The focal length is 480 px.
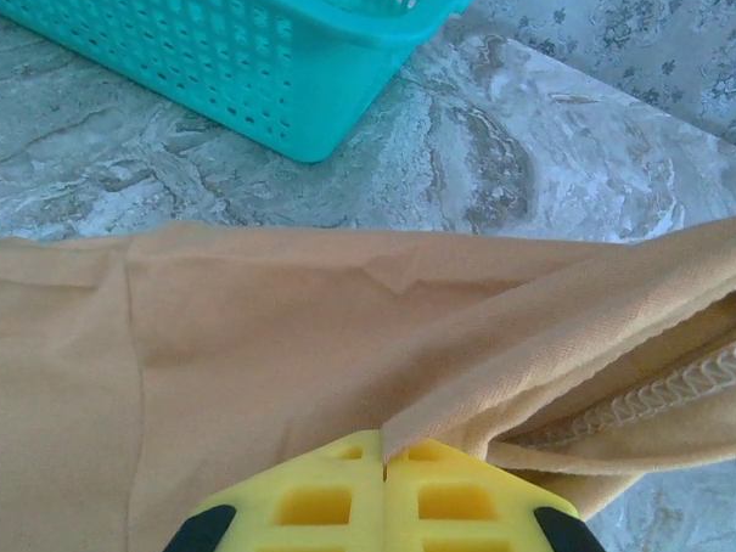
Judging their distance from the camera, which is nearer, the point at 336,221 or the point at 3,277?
the point at 3,277

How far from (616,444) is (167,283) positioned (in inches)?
6.39

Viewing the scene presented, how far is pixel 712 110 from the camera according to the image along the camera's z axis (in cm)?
46.0

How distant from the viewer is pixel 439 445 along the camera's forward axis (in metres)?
0.083

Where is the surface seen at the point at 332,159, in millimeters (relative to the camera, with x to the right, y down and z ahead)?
(-21, -68, 281)

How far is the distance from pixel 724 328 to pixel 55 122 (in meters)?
0.292

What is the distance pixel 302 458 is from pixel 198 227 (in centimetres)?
15.7

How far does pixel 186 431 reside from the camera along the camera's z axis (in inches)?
6.51

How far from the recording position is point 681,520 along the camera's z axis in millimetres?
205

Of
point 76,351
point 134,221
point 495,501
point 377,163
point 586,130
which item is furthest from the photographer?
point 586,130

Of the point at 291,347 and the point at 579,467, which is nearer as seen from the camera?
the point at 579,467

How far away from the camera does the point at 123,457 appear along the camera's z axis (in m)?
0.159

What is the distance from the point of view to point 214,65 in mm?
226

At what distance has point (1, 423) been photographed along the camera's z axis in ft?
0.512

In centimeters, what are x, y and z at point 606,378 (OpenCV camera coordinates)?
(4.8, 2.1, 9.5)

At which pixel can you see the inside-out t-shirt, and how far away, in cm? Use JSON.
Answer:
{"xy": [263, 339], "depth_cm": 18.5}

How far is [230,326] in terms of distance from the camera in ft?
0.608

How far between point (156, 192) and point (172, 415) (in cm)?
11.9
